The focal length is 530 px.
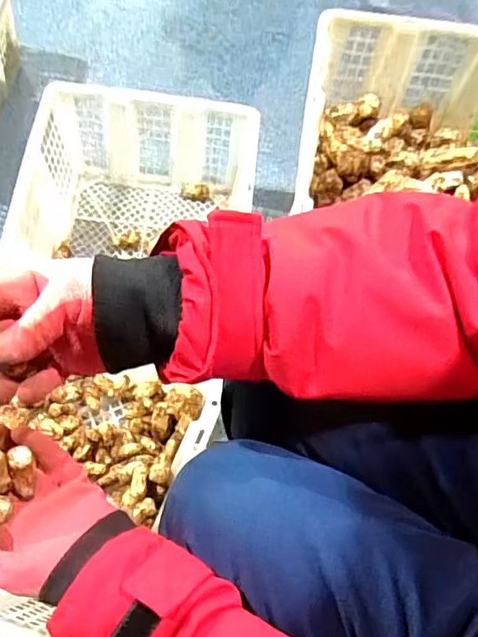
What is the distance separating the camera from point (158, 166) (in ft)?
3.368

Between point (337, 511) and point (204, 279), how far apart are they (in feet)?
0.570

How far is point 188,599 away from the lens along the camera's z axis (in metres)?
0.290

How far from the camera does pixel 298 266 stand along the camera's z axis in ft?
1.125

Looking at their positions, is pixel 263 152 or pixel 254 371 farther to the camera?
pixel 263 152

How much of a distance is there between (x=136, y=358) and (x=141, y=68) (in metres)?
0.994

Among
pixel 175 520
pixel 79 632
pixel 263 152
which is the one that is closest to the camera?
pixel 79 632

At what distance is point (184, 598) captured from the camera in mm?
286

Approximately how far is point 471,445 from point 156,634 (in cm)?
24.9

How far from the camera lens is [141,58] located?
1.192 metres

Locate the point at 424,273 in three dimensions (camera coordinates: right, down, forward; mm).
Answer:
(107, -20, 339)

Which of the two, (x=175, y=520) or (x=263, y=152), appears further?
(x=263, y=152)

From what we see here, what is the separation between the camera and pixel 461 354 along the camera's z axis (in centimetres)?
33.2

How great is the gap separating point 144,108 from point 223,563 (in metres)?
0.796

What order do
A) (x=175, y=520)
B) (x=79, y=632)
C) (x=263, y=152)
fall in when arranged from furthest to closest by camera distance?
(x=263, y=152)
(x=175, y=520)
(x=79, y=632)

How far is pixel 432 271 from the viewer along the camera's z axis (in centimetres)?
33.7

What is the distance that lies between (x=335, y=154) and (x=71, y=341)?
0.586 metres

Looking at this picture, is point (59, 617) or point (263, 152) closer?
point (59, 617)

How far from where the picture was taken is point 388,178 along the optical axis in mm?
798

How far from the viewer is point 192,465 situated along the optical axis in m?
0.367

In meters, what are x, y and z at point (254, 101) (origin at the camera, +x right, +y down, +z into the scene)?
(0.020, -0.403, 1.186)

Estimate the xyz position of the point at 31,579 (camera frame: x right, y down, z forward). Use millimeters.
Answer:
(-142, 177, 315)

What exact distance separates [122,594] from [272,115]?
1.047 metres
